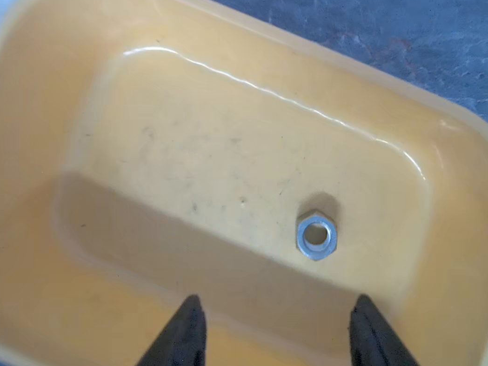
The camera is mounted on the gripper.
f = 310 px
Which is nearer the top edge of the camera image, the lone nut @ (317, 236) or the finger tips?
the lone nut @ (317, 236)

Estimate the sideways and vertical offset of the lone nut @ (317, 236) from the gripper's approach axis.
2.5 centimeters right / 4.4 centimeters down

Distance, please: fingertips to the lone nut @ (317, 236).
9.4 centimeters

